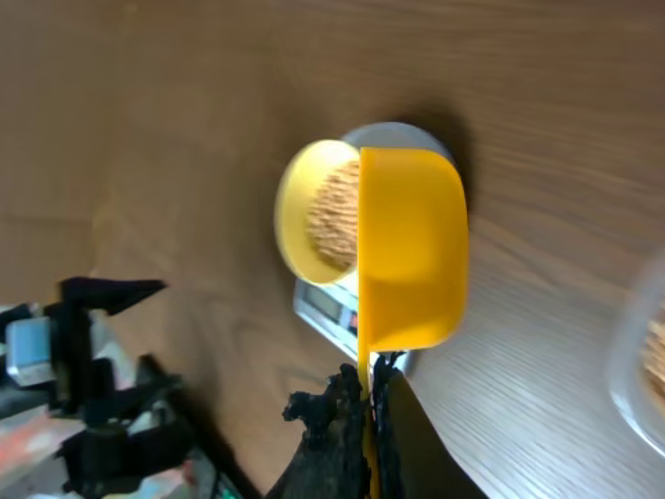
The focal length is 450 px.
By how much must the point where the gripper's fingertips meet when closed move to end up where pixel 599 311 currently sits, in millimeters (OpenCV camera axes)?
(175, 7, 198)

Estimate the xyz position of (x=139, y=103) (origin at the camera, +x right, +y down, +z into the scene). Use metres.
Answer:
(-0.371, -0.282, 0.879)

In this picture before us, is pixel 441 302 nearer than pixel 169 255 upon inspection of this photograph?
Yes

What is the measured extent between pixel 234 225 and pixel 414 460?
0.580 metres

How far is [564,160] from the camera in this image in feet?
1.018

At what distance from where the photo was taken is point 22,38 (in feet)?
2.745

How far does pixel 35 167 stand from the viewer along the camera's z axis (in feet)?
3.028

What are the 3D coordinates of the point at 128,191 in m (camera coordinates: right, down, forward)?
(-0.403, -0.114, 0.908)

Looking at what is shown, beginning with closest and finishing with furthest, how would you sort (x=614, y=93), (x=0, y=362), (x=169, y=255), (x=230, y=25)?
(x=614, y=93) < (x=0, y=362) < (x=230, y=25) < (x=169, y=255)

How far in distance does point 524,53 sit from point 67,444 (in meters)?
0.651

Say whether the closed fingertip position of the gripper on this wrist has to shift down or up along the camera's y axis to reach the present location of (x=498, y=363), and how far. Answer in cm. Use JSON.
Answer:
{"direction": "down", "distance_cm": 5.5}

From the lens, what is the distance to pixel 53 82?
34.99 inches

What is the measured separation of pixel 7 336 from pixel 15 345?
0.011 meters

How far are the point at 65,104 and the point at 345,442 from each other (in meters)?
1.049

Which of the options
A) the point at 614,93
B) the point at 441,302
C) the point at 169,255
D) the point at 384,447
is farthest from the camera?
the point at 169,255

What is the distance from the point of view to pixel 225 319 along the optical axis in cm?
63.3

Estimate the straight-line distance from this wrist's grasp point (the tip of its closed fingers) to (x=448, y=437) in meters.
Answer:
0.320

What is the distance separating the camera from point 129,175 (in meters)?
0.904

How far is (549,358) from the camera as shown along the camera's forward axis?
1.036ft

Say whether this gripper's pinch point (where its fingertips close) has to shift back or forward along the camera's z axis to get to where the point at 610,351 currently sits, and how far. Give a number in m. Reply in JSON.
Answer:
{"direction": "forward", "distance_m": 0.192}

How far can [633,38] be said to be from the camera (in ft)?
0.920

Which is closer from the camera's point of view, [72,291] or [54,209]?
[72,291]

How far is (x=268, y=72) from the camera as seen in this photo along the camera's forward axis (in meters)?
0.572

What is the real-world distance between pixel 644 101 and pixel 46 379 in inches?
19.34

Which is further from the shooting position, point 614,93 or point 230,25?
point 230,25

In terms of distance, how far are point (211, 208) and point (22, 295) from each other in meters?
0.614

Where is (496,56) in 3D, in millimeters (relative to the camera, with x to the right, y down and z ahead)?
(131, -154, 350)
